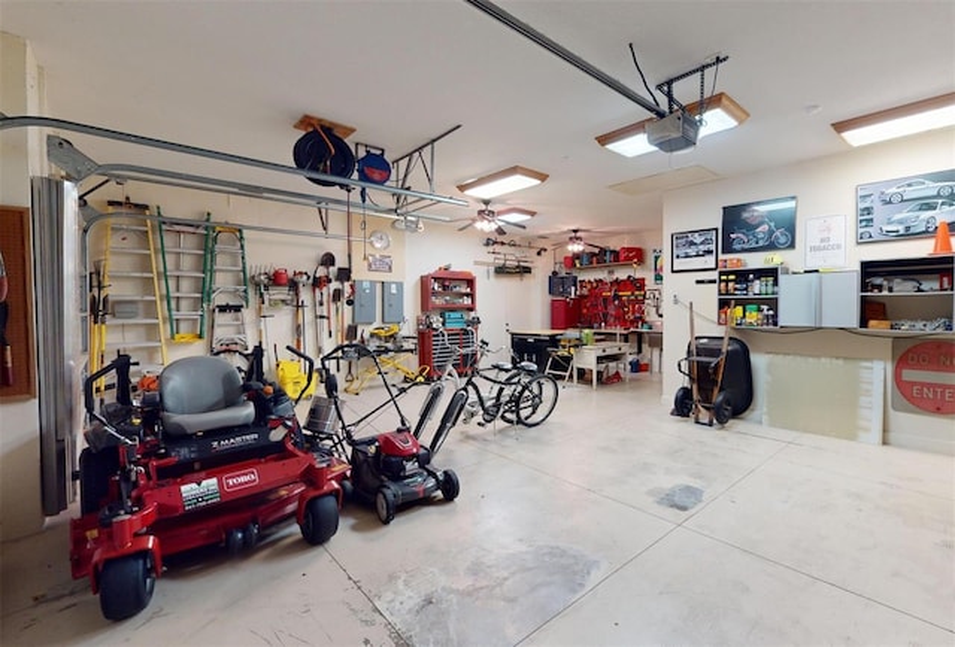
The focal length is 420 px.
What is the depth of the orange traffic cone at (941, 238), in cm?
370.7
